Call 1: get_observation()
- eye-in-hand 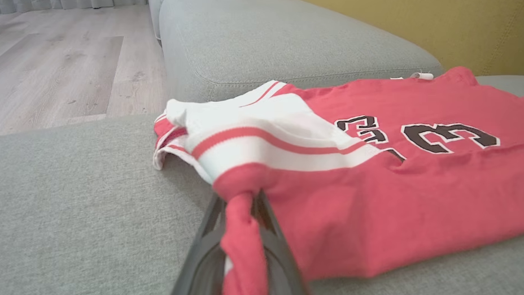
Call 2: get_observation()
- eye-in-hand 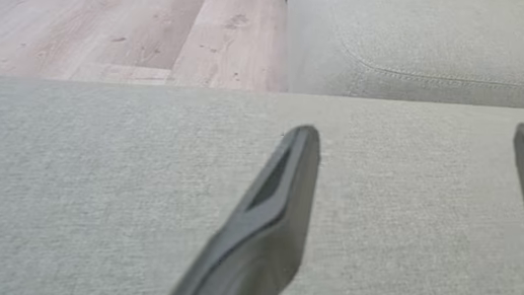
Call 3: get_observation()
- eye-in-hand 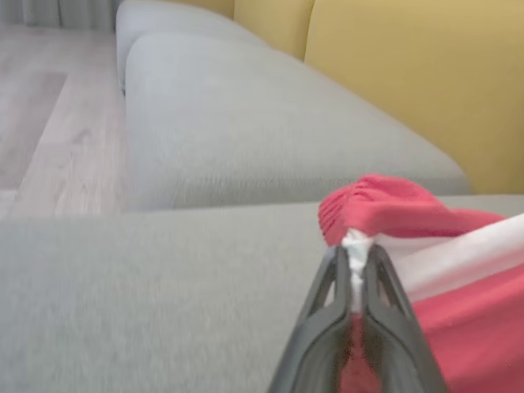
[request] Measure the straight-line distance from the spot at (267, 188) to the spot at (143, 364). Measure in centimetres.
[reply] The vector from the spot at (267, 188) to the spot at (143, 364) has a length of 35.2 centimetres.
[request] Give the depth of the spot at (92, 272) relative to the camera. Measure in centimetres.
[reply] From where the picture was taken, the spot at (92, 272) is about 26.9 centimetres away.
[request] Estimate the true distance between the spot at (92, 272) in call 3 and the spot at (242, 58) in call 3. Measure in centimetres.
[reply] Measured in 3D, the distance from the spot at (92, 272) in call 3 to the spot at (242, 58) in call 3 is 90.2 centimetres.
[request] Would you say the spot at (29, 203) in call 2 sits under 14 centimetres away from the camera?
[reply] no
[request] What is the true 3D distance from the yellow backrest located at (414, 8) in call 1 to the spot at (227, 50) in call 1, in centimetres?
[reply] The Euclidean distance from the yellow backrest located at (414, 8) in call 1 to the spot at (227, 50) in call 1 measures 51.8 centimetres.
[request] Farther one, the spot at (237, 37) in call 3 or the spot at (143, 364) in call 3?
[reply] Between the spot at (237, 37) in call 3 and the spot at (143, 364) in call 3, the object deeper in the scene is the spot at (237, 37) in call 3.
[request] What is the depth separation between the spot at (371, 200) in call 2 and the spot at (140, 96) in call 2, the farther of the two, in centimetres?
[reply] From the camera, the spot at (140, 96) in call 2 is more distant than the spot at (371, 200) in call 2 by 10.8 centimetres.
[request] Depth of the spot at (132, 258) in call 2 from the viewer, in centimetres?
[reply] Along the camera's viewing axis, the spot at (132, 258) in call 2 is 23.9 centimetres out.
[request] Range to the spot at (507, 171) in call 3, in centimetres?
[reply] From where the picture was taken, the spot at (507, 171) in call 3 is about 65.2 centimetres away.
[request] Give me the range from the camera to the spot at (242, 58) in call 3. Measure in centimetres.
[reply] Seen from the camera, the spot at (242, 58) in call 3 lies at a depth of 107.2 centimetres.
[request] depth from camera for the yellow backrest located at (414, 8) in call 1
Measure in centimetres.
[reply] The camera sees the yellow backrest located at (414, 8) in call 1 at a depth of 74.1 centimetres.
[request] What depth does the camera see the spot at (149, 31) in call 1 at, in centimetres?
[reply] Measured from the camera, the spot at (149, 31) in call 1 is 205.6 centimetres away.
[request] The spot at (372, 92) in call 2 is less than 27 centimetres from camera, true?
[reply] no
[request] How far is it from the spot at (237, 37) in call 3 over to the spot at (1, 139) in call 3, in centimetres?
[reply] Straight-line distance, the spot at (237, 37) in call 3 to the spot at (1, 139) in call 3: 84.6 centimetres.
